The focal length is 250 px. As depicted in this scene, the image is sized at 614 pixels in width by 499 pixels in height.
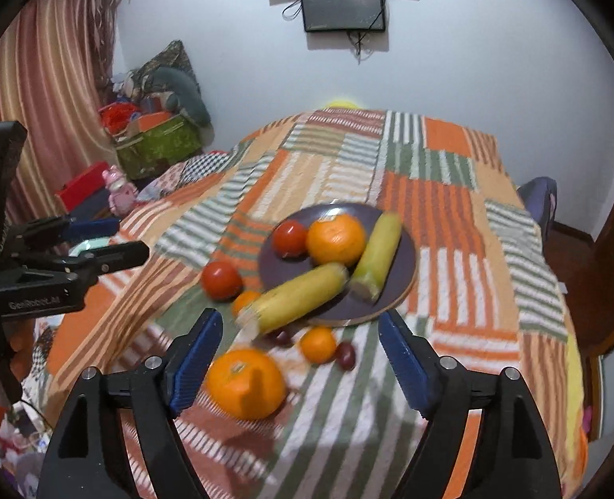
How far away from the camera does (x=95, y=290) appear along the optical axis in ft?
0.945

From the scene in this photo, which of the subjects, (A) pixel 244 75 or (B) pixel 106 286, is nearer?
(B) pixel 106 286

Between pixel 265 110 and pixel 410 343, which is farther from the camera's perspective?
pixel 265 110

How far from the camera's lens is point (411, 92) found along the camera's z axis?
97.9cm

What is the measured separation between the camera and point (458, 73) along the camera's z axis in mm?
804

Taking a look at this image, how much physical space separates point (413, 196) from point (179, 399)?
42.2 cm

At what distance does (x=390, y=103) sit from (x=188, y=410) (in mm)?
1383

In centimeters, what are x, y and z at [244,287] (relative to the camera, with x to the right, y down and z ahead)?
(-7.5, 4.6, 29.0)

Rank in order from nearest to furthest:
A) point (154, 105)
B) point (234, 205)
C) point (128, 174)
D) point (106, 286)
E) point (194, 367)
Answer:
point (194, 367) → point (106, 286) → point (234, 205) → point (154, 105) → point (128, 174)

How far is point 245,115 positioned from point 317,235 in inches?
55.23

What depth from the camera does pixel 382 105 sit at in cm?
108.7

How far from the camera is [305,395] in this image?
0.597 feet

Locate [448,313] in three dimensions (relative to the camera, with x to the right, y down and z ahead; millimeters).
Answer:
(150, 67, 222)

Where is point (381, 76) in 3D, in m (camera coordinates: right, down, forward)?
(0.383, -0.870, 0.969)

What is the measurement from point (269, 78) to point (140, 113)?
2.728ft

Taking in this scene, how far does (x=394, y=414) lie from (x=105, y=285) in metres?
0.430

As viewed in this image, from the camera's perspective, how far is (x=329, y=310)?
24.4 cm

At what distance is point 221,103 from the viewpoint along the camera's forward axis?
4.298 feet

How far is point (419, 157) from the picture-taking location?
452mm

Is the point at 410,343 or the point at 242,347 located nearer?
the point at 410,343

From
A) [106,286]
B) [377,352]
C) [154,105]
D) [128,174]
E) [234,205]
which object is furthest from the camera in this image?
[128,174]

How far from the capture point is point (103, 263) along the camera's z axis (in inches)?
4.41

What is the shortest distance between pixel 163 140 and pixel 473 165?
4.984ft
